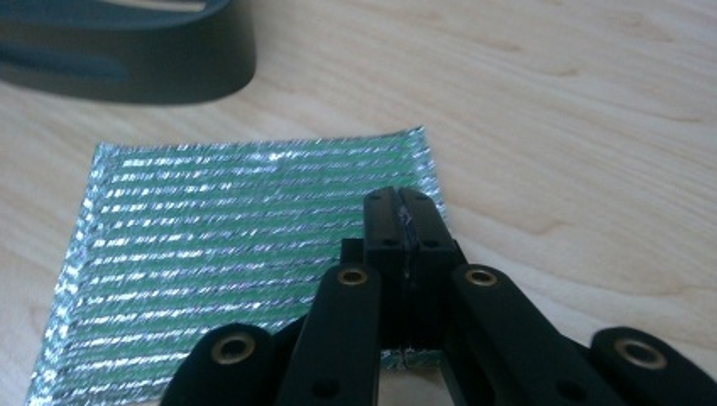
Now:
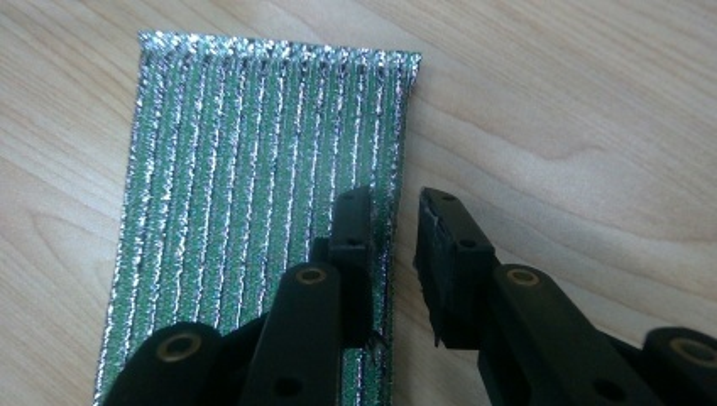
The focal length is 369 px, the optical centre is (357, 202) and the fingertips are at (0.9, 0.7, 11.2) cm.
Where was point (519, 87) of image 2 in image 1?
[497, 180]
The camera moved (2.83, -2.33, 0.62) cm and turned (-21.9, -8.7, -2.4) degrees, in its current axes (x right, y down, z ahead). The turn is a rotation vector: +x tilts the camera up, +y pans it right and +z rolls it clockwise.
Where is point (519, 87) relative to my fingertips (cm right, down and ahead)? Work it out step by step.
In image 1: (497, 180)
Lens distortion: small
With the camera's turn undone = (497, 180) rotated by (21.9, 8.7, 2.4) degrees = (590, 28)
Shift in x = 590 - 519 = 71 px
Pixels from centre = 590 - 357 = 233 px
Depth = (focal length × move right - pixels from centre × move ahead) / shift = (369 × 2.83 - 233 × 0.62) / 71 = (1044.27 - 144.46) / 71 = 899.81 / 71 = 12.7 cm
Right of the camera = (x - centre x) × depth / focal length = (519 - 357) × 12.7 / 369 = 5.6 cm
Down from the camera = (y - centre y) × depth / focal length = (87 - 202) × 12.7 / 369 = -4.0 cm
From the fingertips = (right, down, depth) - fingertips = (5.6, -4.0, 12.7) - (0.9, 0.7, 11.2) = (4.7, -4.7, 1.5) cm
Is that point where the fingertips would close? no
